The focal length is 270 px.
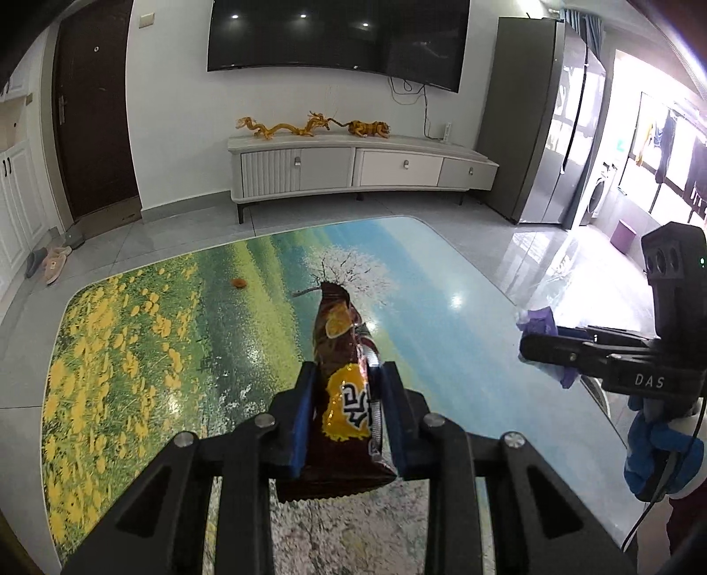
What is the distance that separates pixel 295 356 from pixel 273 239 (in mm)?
191

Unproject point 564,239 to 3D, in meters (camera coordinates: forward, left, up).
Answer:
(1.824, -1.914, 0.527)

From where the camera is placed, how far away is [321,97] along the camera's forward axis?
1225mm

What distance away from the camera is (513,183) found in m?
1.628

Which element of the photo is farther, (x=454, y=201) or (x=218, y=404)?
(x=454, y=201)

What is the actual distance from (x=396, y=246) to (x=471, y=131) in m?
2.065

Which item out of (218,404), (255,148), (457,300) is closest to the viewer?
(218,404)

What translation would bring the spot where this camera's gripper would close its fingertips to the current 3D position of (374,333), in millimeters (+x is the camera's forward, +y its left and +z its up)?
(128, -24, 1)

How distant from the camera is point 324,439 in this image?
0.093 metres

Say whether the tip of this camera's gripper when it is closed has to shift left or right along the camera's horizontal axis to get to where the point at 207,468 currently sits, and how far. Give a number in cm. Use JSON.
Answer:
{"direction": "left", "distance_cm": 4.4}

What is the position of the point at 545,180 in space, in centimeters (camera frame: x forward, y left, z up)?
(149.0, -145.2, 87.5)

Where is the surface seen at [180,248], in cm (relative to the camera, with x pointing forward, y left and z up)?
(111.4, 82.0, 24.0)

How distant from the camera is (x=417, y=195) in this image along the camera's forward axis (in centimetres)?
184.2

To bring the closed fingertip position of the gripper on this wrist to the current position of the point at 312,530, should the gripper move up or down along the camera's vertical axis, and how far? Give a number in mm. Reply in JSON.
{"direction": "down", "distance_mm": 118}

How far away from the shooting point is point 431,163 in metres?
1.498

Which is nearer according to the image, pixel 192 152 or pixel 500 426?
pixel 500 426

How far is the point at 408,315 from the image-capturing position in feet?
0.923

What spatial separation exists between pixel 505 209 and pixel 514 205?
0.291 ft

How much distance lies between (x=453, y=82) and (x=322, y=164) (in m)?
1.161

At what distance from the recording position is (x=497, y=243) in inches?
58.39

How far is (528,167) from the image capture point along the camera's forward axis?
1.455 meters

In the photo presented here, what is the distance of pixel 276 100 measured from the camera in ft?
3.775

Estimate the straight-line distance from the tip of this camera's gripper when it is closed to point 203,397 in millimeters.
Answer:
142

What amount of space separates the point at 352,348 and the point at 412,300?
199mm

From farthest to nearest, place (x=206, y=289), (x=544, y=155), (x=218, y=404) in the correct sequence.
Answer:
(x=544, y=155) > (x=206, y=289) > (x=218, y=404)

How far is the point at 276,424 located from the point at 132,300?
296 millimetres

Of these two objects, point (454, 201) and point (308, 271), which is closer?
point (308, 271)
